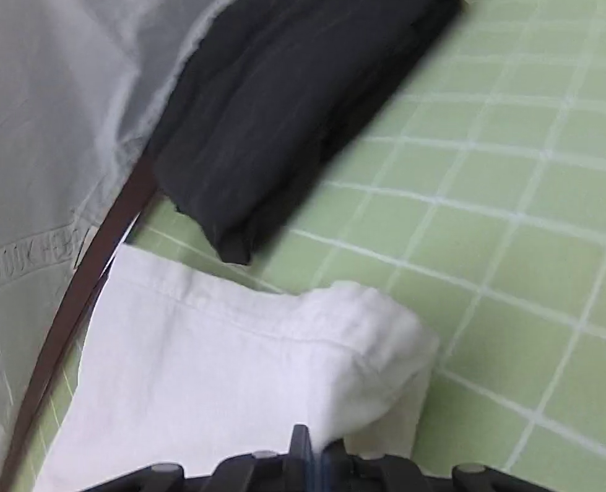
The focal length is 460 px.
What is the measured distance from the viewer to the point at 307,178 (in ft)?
0.95

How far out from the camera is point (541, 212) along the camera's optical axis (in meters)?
0.17

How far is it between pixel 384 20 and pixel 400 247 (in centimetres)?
16.1

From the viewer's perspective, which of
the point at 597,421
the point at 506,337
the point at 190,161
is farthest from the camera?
the point at 190,161

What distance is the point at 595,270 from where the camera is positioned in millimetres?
146

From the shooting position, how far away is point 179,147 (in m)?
0.39

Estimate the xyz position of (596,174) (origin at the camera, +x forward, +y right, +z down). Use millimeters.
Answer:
(165, 121, -35)

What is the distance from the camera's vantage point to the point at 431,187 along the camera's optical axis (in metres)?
0.23

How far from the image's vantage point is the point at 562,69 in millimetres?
207

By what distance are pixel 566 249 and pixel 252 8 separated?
0.34 metres

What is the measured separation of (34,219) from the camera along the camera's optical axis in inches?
16.20

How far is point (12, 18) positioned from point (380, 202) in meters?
0.40

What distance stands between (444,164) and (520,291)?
88mm

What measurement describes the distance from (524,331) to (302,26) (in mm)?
278

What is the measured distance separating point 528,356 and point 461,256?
57 mm

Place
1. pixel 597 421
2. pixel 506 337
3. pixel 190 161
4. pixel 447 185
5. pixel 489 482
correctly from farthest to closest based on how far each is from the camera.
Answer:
1. pixel 190 161
2. pixel 447 185
3. pixel 506 337
4. pixel 597 421
5. pixel 489 482

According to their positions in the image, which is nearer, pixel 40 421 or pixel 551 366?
pixel 551 366

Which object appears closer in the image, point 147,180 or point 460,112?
point 460,112

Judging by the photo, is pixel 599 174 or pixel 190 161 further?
pixel 190 161

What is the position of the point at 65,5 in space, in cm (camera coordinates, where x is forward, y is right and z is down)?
(37.0, -23.1, -24.8)

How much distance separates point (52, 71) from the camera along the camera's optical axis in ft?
1.26

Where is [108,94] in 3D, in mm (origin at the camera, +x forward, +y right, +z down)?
(414, -190, -155)

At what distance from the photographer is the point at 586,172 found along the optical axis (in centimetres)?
16.9
